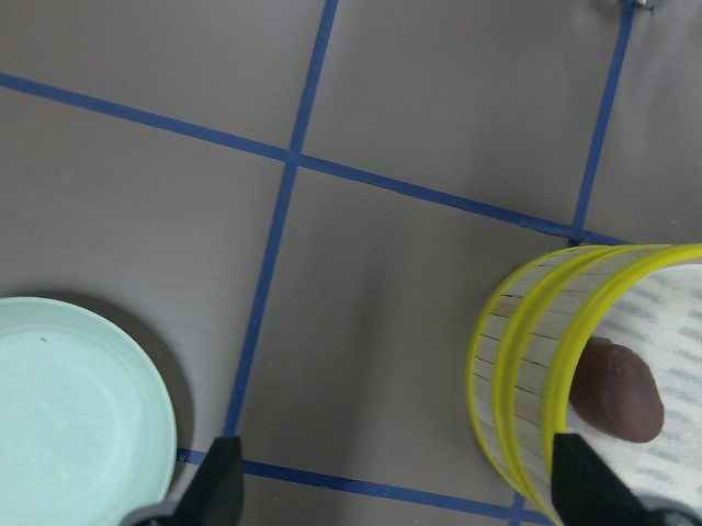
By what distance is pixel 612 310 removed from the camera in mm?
335

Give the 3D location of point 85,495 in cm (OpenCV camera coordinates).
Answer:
(-19.8, 17.2, 37.0)

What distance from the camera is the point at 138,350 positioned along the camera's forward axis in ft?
1.172

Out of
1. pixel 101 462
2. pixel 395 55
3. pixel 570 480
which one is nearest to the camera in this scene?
pixel 570 480

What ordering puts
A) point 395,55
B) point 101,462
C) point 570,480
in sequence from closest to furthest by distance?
point 570,480 → point 101,462 → point 395,55

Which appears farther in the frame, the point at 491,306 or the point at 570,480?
the point at 491,306

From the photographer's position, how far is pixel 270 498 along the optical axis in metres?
0.392

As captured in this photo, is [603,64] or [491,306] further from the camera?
[603,64]

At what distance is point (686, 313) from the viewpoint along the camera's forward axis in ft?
1.136

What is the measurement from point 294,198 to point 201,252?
0.083 metres

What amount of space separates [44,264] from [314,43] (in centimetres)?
26.8

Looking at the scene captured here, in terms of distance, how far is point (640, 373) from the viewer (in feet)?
0.975

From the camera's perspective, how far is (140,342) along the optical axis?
38.2 centimetres

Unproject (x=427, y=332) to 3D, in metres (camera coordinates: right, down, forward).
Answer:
(0.058, 0.057, 0.413)

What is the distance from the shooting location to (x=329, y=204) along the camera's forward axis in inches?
15.96

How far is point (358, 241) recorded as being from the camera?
1.337 feet

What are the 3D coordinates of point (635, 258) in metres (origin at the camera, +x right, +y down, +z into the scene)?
(0.176, -0.003, 0.319)

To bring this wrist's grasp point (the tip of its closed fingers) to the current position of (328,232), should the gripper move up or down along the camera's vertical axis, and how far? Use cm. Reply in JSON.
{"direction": "up", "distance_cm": 8.2}

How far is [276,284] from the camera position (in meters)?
0.398

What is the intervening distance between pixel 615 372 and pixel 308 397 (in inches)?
8.62

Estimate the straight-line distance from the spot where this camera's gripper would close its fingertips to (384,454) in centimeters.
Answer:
26.3

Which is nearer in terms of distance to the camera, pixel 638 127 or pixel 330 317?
pixel 330 317

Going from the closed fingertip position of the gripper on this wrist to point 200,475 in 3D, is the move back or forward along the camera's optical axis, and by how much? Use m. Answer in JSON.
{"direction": "back", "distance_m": 0.036}

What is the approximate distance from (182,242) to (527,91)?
0.310 m

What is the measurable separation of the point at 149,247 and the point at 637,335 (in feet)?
1.162

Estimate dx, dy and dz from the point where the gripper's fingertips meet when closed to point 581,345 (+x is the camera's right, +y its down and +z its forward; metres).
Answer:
(0.118, -0.010, 0.130)

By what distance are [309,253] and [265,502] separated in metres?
0.196
